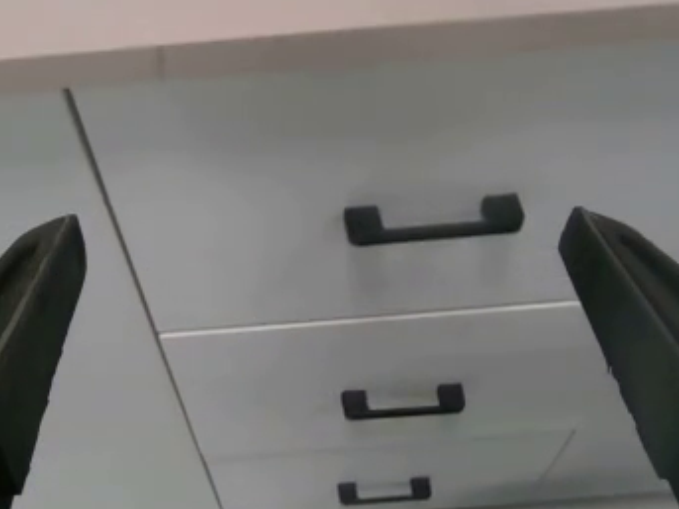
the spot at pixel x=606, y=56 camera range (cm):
31
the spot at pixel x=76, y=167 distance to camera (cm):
31
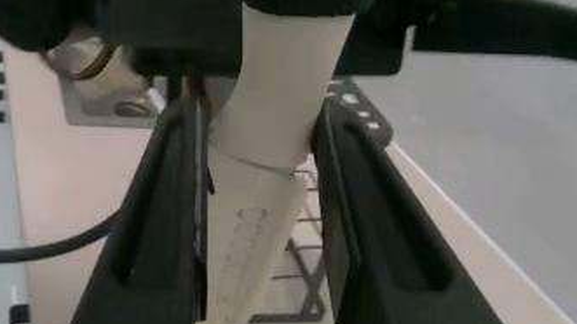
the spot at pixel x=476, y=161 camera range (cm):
79
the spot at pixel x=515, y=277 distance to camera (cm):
74
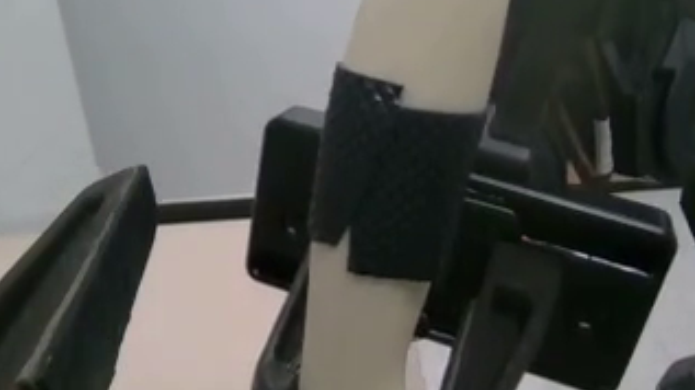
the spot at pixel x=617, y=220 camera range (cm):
16
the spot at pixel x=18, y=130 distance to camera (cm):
117
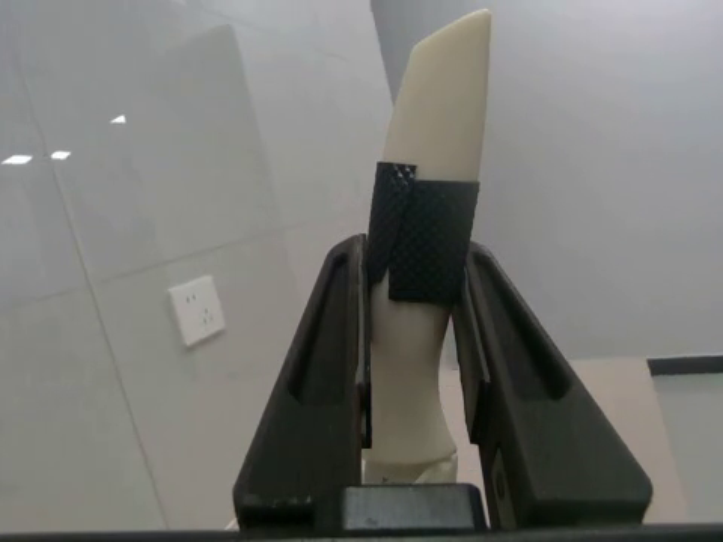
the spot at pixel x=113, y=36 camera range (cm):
59
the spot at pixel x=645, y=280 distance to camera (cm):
188
